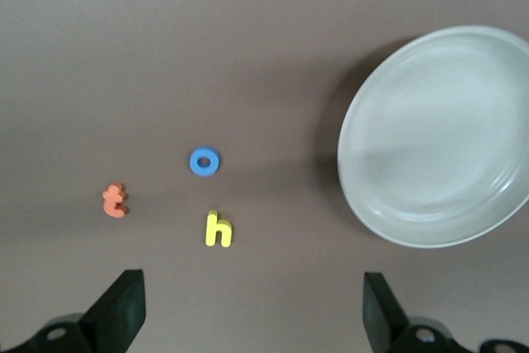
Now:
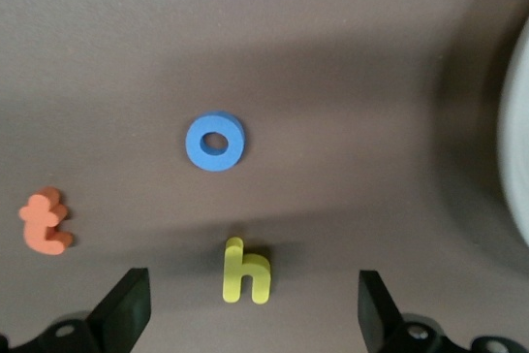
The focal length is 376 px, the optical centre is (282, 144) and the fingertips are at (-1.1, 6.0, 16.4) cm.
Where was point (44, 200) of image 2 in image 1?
[115, 188]
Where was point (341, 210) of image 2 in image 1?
[267, 195]
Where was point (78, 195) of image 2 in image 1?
[132, 185]
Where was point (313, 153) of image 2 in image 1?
[253, 167]
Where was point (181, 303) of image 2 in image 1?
[183, 245]
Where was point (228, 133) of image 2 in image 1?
[211, 158]
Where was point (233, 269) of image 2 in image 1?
[211, 227]
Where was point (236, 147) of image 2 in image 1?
[214, 165]
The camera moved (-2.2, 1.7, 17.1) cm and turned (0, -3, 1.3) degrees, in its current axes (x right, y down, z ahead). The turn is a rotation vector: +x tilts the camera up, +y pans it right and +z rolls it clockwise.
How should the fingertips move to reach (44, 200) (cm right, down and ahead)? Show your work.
Match in image 1: (115, 188)
Lens distortion: small
With the camera's turn undone = (115, 188) rotated by (0, 3, -1.3) degrees = (139, 191)
Disparity in x = 139 − 44 = 95 px
Pixels from centre = 139 − 282 = -143 px
Depth = (focal length × move right − pixels from centre × move ahead) / disparity = (376 × (-2.2) − (-143) × 17.1) / 95 = (-827.2 − (-2445.3)) / 95 = 1618.1 / 95 = 17.0 cm
Right of the camera ≈ -10.9 cm
Down from the camera ≈ 2.6 cm
Offset = (right, down, depth) − fingertips = (-10.9, 2.6, 17.0) − (-1.1, 6.0, 16.4) = (-9.8, -3.4, 0.6) cm
Between the fingers? no
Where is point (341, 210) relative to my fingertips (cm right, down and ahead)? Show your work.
Match in image 1: (267, 195)
Lens distortion: small
With the camera's turn undone = (267, 195) rotated by (0, 3, -1.3) degrees = (288, 195)
Disparity in x = 288 − 341 = -53 px
Pixels from centre = 288 − 282 = 6 px
Depth = (focal length × move right − pixels from centre × move ahead) / disparity = (376 × (-2.2) − 6 × 17.1) / (-53) = (-827.2 − 102.6) / (-53) = -929.8 / (-53) = 17.5 cm
Right of the camera = (x − centre x) × depth / focal length = (341 − 282) × 17.5 / 376 = 2.7 cm
Down from the camera = (y − centre y) × depth / focal length = (210 − 144) × 17.5 / 376 = 3.1 cm
Offset = (right, down, depth) − fingertips = (2.7, 3.1, 17.5) − (-1.1, 6.0, 16.4) = (3.8, -2.9, 1.1) cm
Between the fingers? no
